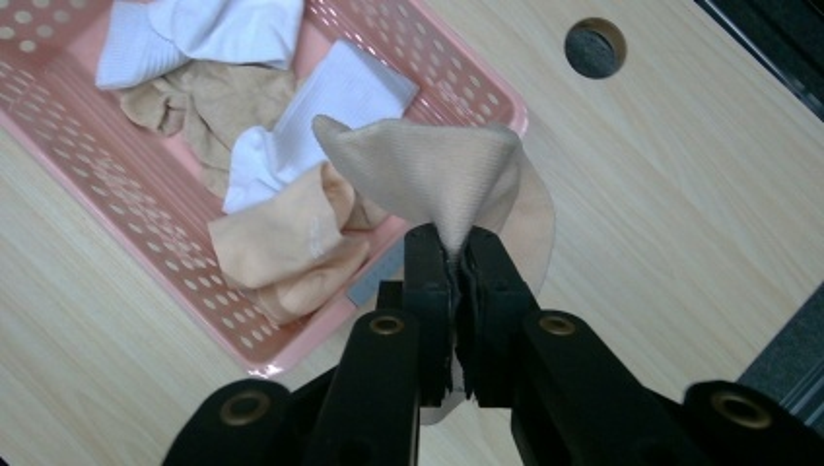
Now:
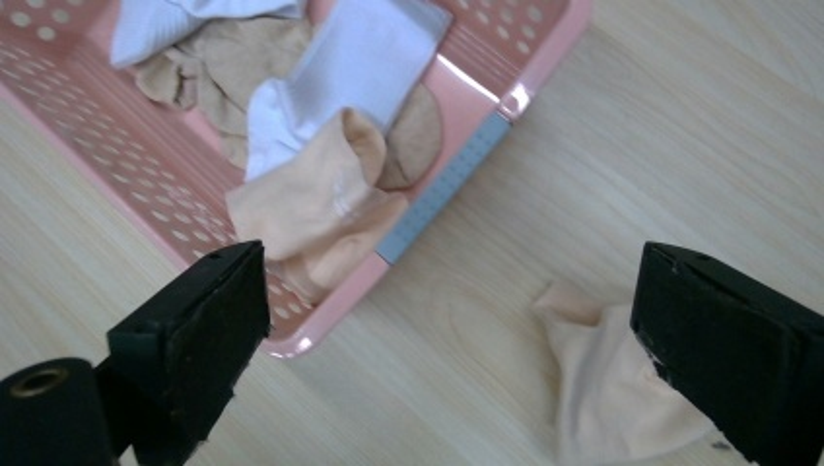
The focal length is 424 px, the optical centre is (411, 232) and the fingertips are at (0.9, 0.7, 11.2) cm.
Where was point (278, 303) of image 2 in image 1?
[253, 327]
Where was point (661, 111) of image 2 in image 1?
[575, 188]
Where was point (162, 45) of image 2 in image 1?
[151, 76]
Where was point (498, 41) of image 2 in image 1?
[456, 116]
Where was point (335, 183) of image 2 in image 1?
[311, 228]
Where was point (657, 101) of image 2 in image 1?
[573, 179]
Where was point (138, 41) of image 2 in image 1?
[128, 69]
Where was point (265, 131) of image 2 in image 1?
[247, 169]
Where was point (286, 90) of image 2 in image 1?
[273, 140]
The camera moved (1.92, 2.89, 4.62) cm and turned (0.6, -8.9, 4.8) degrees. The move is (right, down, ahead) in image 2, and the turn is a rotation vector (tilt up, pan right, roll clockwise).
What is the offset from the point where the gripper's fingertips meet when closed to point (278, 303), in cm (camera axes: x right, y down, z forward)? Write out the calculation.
In image 1: (253, 327)
Lens distortion: small
Without the rotation = (253, 327) rotated by (-0.6, 8.9, -4.8) degrees = (332, 337)
Parallax in x = 332 - 278 = 54 px
Pixels from centre = 332 - 411 = -79 px
Depth = (focal length × move right - pixels from centre × move ahead) / parallax = (424 × 1.92 - (-79) × 4.62) / 54 = (814.08 - (-364.98)) / 54 = 1179.06 / 54 = 21.8 cm
Right of the camera = (x - centre x) × depth / focal length = (278 - 411) × 21.8 / 424 = -6.8 cm
Down from the camera = (y - centre y) × depth / focal length = (303 - 232) × 21.8 / 424 = 3.7 cm
From the fingertips = (right, down, depth) - fingertips = (-6.8, 3.7, 21.8) - (0.9, 0.7, 11.2) = (-7.7, 3.0, 10.6) cm
Would the fingertips close on that exact spot? no
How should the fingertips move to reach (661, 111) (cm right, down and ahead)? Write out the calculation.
In image 1: (575, 188)
Lens distortion: small
Without the rotation = (575, 188) rotated by (-0.6, 8.9, -4.8) degrees = (651, 172)
Parallax in y = 172 - 111 = 61 px
Pixels from centre = 172 - 232 = -60 px
Depth = (focal length × move down - pixels from centre × move ahead) / parallax = (424 × 2.89 - (-60) × 4.62) / 61 = (1225.36 - (-277.2)) / 61 = 1502.56 / 61 = 24.6 cm
Right of the camera ≈ 14.7 cm
Down from the camera ≈ -7.1 cm
From the fingertips = (right, down, depth) - fingertips = (14.7, -7.1, 24.6) - (0.9, 0.7, 11.2) = (13.8, -7.8, 13.4) cm
Would the fingertips close on that exact spot? no
